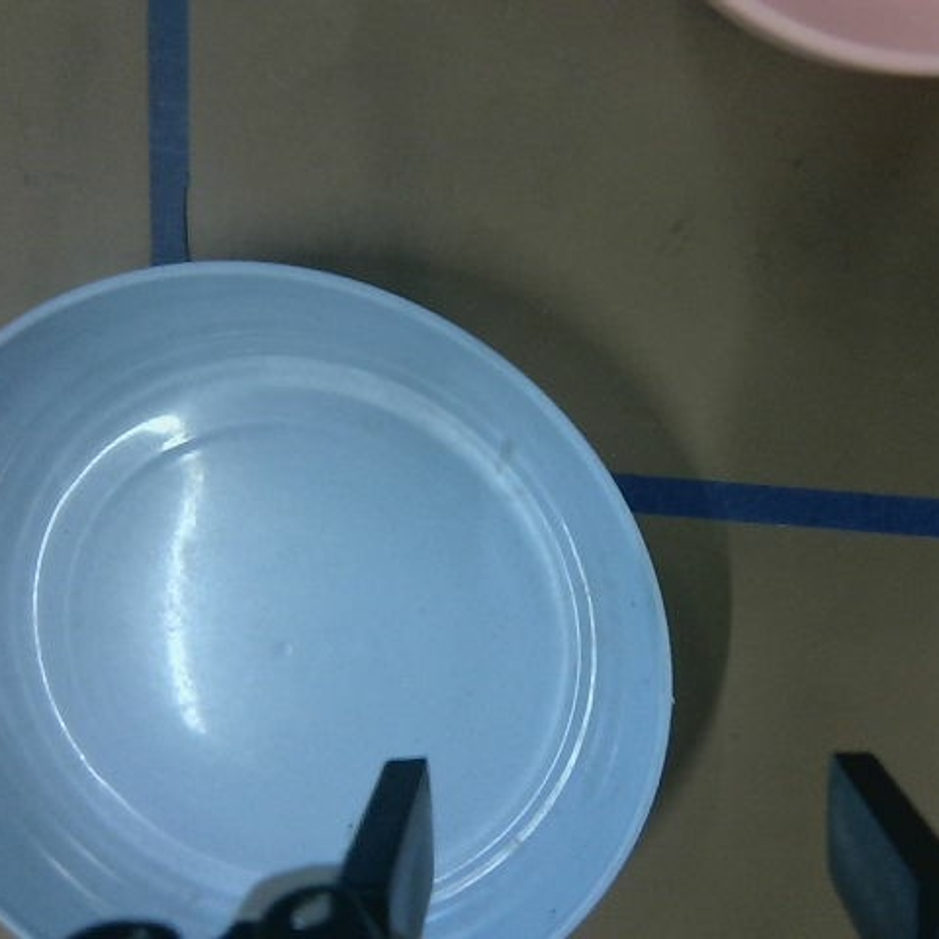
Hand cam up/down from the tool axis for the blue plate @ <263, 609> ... Up.
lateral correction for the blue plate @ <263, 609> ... Left.
